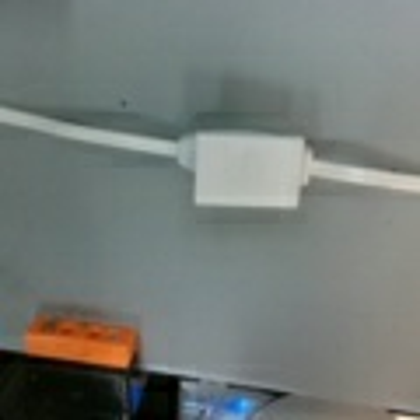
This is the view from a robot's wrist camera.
[request] Compute the depth of the white block at (239, 169) in camera coordinates.
[reply] 21.6 centimeters.
[request] How wide should I open the fingers to get around the white block at (239, 169)?
[reply] 3.0 centimeters.
[request] From the image, estimate how long the white block at (239, 169) really is.
[reply] 4.3 centimeters.
